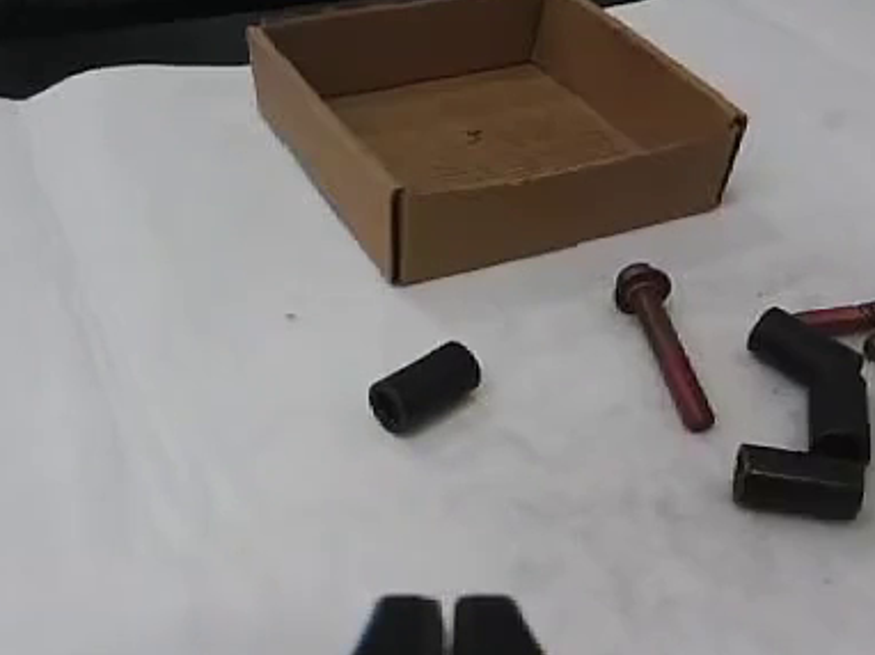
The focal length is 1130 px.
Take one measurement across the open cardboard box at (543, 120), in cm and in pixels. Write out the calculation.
Physical size ≈ 17.4 cm
Edge pixels: (295, 159), (721, 93)
Apparent size = √((721 - 295)² + (159 - 93)²) = 431 px
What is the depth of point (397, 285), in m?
0.415
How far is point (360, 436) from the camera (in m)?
0.353
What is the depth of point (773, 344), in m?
0.379
